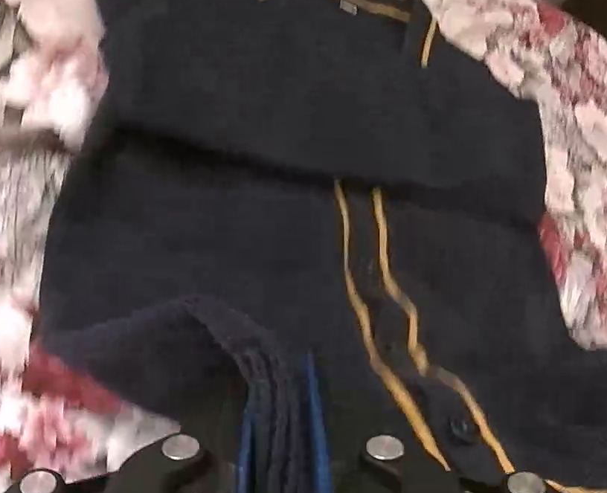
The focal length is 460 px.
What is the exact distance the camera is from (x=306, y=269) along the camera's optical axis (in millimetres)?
242

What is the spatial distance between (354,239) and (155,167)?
11.7 centimetres

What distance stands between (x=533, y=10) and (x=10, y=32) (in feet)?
1.63

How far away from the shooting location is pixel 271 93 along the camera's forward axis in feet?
0.86

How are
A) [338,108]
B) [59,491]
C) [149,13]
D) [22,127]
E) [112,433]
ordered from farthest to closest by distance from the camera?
1. [338,108]
2. [149,13]
3. [22,127]
4. [112,433]
5. [59,491]

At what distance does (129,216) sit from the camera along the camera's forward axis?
0.20 metres

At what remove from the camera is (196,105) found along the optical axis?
234 mm

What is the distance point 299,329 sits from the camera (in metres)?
0.22

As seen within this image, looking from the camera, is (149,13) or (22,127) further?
(149,13)

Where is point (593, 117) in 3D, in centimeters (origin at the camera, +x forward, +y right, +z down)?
(46.5, 35.6, -15.6)

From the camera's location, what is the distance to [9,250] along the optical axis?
169 millimetres

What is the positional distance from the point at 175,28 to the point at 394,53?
0.17 metres

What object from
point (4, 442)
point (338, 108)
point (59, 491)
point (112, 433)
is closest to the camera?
point (59, 491)

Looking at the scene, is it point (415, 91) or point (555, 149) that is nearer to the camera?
point (415, 91)

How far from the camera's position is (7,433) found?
14.5cm

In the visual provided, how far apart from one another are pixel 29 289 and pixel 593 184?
0.51 m

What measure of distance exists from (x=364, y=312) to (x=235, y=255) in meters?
0.07

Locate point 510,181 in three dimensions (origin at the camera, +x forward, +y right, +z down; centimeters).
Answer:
(33.9, 16.6, -5.2)

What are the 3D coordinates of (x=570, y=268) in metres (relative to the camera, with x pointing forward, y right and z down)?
(0.351, 0.232, 0.019)

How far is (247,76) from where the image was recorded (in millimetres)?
257

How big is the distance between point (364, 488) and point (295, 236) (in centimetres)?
18.1

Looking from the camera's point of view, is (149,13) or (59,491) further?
(149,13)

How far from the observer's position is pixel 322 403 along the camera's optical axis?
0.319 feet
